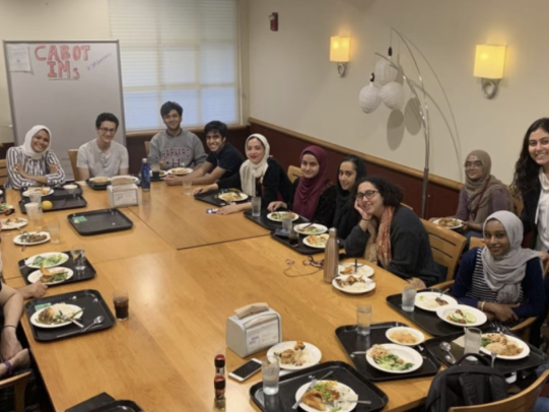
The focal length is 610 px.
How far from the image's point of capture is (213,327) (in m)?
2.66

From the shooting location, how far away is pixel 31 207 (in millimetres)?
4000

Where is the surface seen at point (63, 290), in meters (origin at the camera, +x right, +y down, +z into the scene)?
(-1.04, 0.42, 3.01)

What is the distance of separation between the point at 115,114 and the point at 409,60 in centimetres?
344

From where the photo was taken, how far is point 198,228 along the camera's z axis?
4019mm

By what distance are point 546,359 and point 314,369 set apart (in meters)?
0.95

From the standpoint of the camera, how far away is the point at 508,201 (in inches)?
168

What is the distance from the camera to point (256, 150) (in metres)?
4.80

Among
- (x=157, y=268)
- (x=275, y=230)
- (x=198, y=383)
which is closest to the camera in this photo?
(x=198, y=383)

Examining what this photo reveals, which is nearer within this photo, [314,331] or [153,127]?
[314,331]

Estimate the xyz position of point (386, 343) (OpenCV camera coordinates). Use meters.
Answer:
(0.47, 0.58, 2.51)

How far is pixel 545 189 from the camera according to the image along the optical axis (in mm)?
3582

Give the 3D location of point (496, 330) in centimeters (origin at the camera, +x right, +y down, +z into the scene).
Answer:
(97, 54, 261)

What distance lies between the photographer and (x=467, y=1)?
15.9 ft

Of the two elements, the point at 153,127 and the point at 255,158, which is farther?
the point at 153,127

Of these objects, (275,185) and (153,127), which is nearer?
(275,185)

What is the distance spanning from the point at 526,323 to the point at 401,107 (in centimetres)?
304

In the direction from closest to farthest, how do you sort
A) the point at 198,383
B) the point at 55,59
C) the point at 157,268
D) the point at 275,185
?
the point at 198,383 < the point at 157,268 < the point at 275,185 < the point at 55,59

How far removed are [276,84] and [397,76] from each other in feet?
8.03

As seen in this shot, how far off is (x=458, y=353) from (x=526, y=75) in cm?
278

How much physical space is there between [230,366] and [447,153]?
11.5 feet

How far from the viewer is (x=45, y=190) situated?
472 cm

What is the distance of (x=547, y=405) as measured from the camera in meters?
2.34
